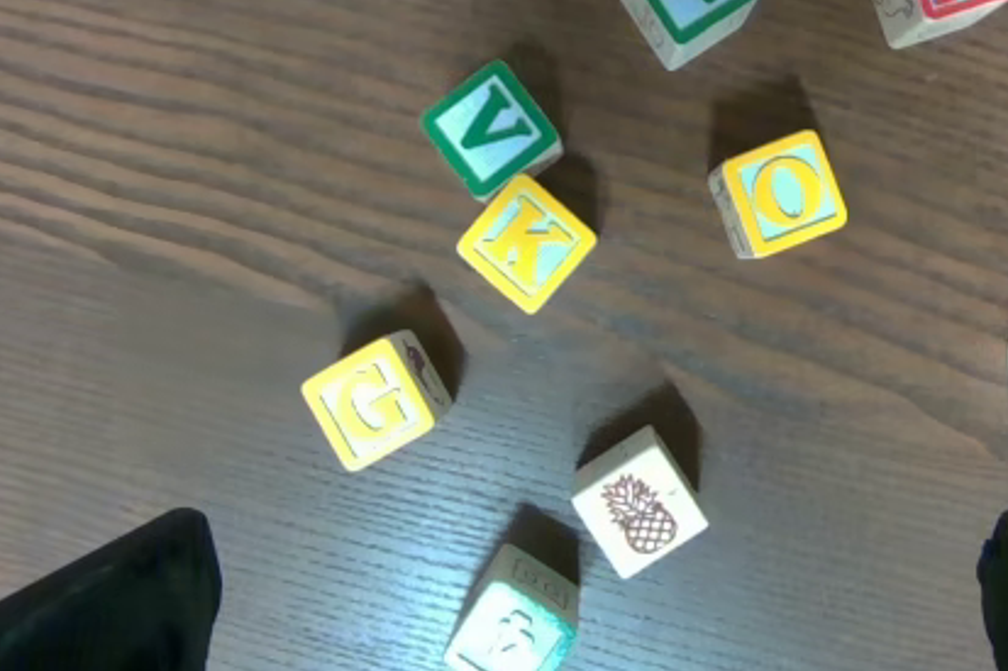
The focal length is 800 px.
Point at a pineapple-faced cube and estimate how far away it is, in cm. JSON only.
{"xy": [638, 506], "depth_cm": 22.8}
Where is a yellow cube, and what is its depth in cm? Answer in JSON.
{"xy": [528, 240], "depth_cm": 22.8}
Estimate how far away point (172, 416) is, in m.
0.259
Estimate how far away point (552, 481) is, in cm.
25.9
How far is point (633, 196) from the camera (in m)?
0.257
